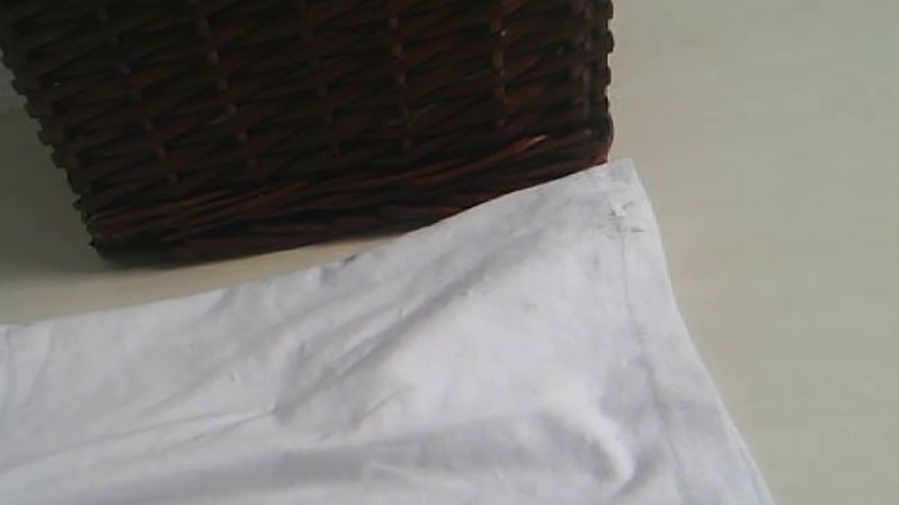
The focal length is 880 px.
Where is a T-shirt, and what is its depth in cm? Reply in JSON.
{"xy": [311, 407], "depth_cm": 36.8}
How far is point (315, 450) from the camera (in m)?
0.350
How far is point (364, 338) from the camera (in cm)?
39.6
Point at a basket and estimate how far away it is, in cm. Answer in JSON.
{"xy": [311, 65], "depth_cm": 40.3}
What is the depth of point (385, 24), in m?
0.390
